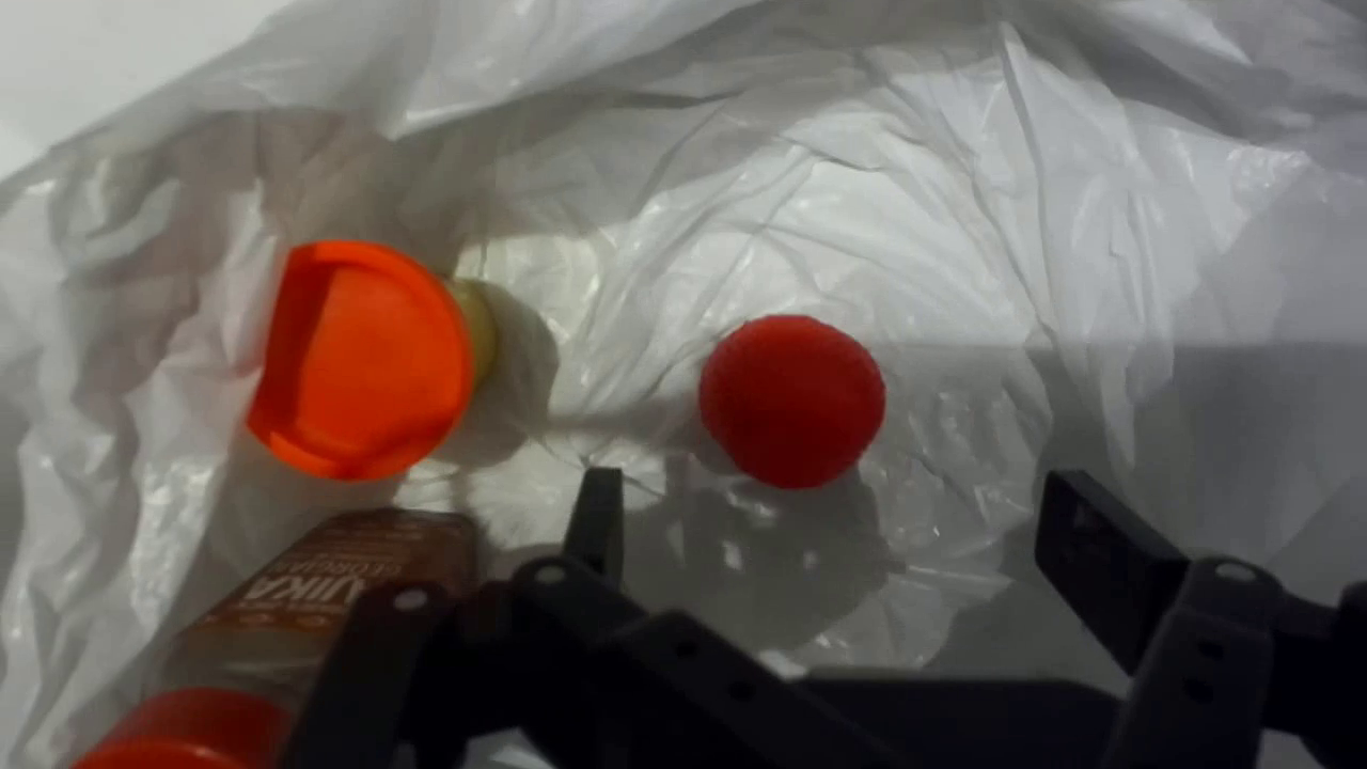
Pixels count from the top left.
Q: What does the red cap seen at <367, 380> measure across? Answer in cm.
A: 4 cm
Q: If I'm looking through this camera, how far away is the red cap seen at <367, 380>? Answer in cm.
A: 16 cm
